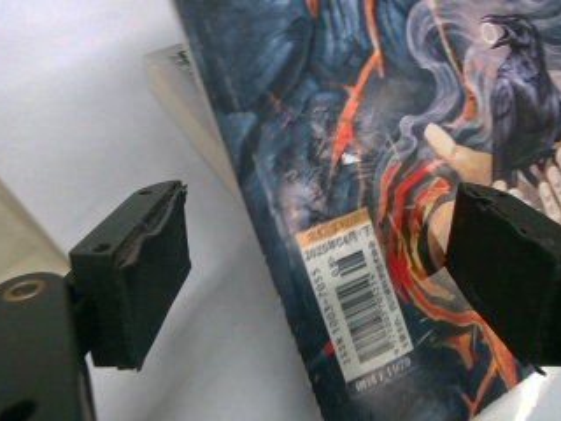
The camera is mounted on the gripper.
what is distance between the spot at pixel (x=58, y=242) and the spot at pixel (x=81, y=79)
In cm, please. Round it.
8 centimeters.
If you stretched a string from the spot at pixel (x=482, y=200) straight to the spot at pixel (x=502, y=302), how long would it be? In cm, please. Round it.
2 centimeters.
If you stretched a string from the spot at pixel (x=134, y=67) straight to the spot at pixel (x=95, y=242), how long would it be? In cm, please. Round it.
13 centimeters.
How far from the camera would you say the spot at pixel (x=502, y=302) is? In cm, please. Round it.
8 centimeters.
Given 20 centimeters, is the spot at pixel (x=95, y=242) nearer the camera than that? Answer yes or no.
Yes.
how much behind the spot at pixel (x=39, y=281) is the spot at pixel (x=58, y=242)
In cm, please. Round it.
6 centimeters.
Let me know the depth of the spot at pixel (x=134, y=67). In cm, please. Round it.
18 centimeters.
